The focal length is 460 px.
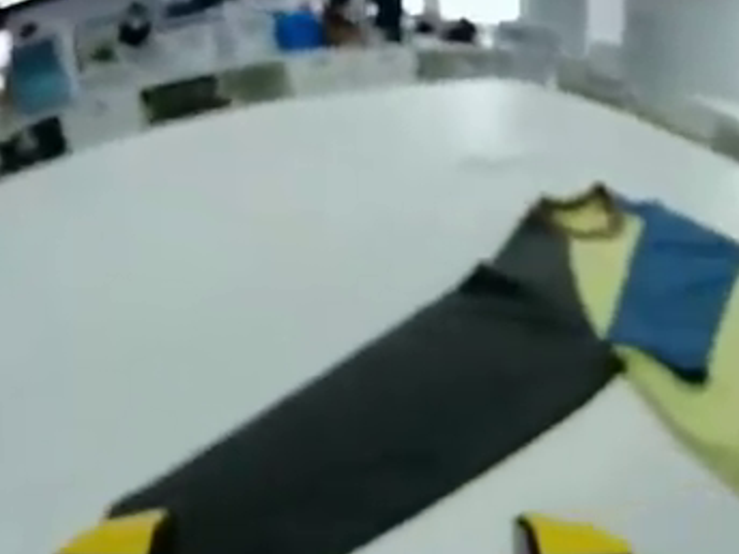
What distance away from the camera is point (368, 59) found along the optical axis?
240.7 centimetres

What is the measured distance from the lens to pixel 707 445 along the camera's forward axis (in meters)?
0.209

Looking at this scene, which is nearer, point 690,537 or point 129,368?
point 690,537

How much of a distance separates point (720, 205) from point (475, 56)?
7.999 feet

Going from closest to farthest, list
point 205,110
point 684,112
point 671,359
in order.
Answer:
point 671,359 → point 205,110 → point 684,112

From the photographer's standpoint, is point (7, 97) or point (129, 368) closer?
point (129, 368)

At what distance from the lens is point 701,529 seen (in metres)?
0.170

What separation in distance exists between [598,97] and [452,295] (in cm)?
370.3

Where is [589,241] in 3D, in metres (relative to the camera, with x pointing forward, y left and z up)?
(0.424, -0.221, 0.040)

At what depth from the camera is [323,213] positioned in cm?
47.3

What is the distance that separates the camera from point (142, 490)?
0.199 metres

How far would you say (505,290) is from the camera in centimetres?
34.6

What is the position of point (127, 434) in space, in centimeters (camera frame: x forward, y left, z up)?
(23.2, 14.3, -9.1)

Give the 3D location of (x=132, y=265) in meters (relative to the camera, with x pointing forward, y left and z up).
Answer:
(0.397, 0.225, 0.016)

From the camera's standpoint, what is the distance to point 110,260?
1.332 feet

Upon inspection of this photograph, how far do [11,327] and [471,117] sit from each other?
82.7 centimetres

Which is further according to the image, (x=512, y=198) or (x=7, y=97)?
(x=7, y=97)

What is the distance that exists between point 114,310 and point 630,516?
39.1 centimetres

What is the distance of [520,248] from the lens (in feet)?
1.315

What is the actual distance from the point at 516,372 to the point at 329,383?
0.118m

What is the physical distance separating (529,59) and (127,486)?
3.023m

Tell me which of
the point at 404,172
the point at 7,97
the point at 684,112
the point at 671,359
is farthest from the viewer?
the point at 684,112

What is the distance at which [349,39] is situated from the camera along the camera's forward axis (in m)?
2.399
